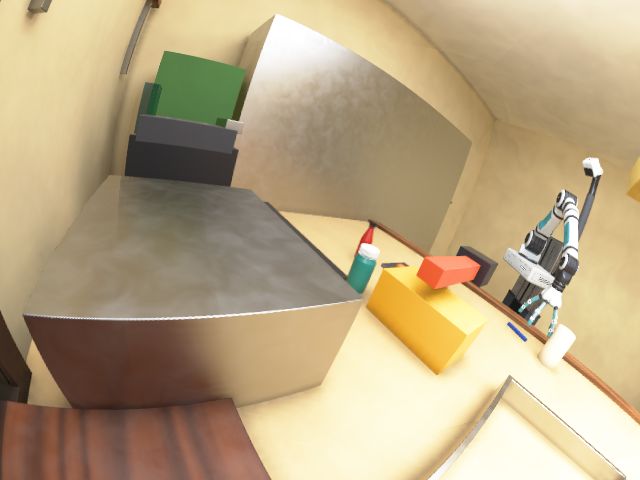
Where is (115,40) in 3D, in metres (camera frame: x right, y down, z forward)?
(-0.730, -0.712, 0.510)

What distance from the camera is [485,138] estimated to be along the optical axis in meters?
2.843

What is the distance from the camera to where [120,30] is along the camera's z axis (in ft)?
1.669

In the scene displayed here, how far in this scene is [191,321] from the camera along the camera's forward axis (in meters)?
0.212

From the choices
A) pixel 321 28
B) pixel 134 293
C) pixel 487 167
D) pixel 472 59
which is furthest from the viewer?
pixel 487 167

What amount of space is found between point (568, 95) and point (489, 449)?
259.7cm

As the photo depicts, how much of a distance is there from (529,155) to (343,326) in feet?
12.199

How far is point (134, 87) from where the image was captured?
93.0 centimetres

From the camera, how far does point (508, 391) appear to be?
434 mm

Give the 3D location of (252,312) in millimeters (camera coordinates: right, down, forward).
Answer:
(-69, 74, 249)

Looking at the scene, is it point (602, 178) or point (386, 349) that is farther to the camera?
point (602, 178)

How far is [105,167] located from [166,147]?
0.658 metres

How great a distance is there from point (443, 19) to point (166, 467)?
2467 millimetres

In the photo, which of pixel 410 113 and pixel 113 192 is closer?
pixel 113 192

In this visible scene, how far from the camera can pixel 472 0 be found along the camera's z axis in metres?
0.910

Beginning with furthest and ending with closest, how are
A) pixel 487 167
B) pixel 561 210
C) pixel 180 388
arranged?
pixel 487 167 > pixel 561 210 > pixel 180 388

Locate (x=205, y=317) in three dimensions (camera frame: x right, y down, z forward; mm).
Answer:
(-108, 73, 219)

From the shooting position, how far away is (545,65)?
42.95 inches

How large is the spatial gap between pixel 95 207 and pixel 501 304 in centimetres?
143.9

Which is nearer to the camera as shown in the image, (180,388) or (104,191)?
(180,388)

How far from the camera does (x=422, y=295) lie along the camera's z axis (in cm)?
57.2

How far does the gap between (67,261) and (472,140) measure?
139.99 inches

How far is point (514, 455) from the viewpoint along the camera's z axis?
28.3cm
